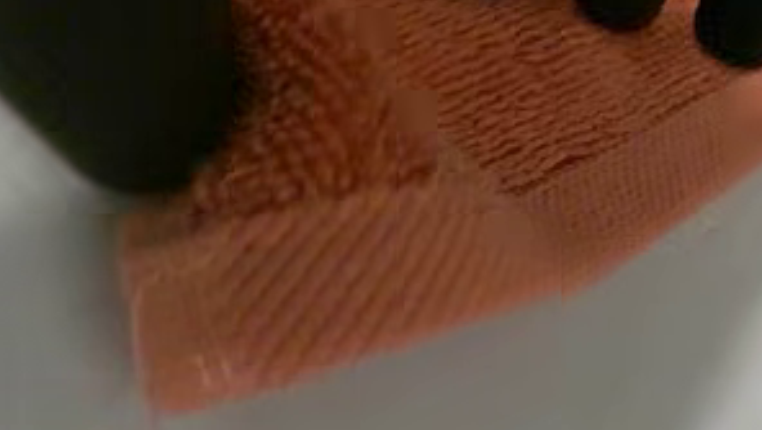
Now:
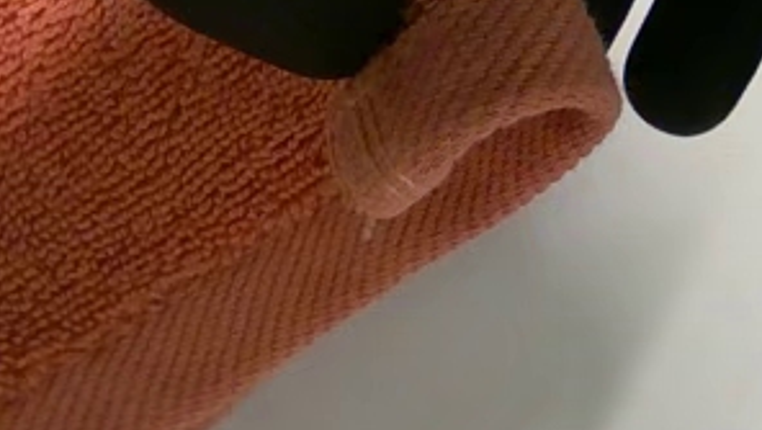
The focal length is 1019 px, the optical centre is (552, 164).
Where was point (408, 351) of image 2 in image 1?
out of view
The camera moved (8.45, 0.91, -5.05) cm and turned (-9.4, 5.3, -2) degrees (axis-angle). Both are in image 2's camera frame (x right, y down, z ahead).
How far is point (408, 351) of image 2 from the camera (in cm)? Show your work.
In image 1: out of view, so can't triangulate
Estimated depth ≈ 19.9 cm
